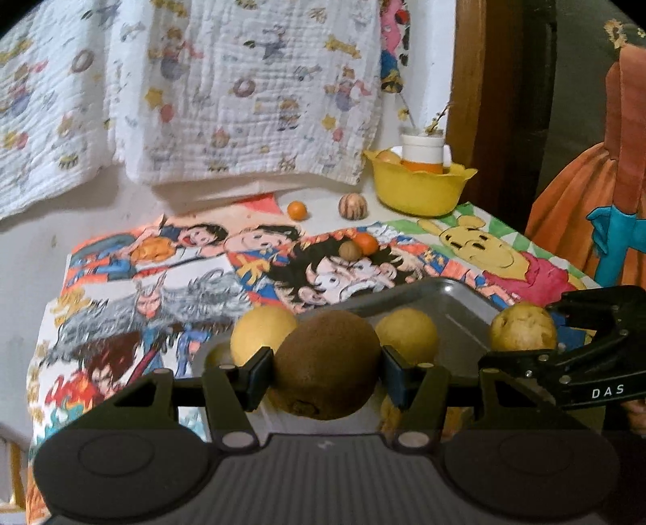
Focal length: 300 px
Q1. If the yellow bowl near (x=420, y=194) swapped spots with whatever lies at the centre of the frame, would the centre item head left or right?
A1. right

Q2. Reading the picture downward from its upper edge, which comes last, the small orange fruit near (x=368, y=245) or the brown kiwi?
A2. the brown kiwi

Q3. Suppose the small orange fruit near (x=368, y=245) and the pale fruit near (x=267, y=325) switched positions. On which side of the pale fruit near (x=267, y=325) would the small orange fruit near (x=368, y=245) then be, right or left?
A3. left

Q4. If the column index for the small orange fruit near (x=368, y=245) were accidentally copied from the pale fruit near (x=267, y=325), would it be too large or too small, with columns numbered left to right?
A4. too small

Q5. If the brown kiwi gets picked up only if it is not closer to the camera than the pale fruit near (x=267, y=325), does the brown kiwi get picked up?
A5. no

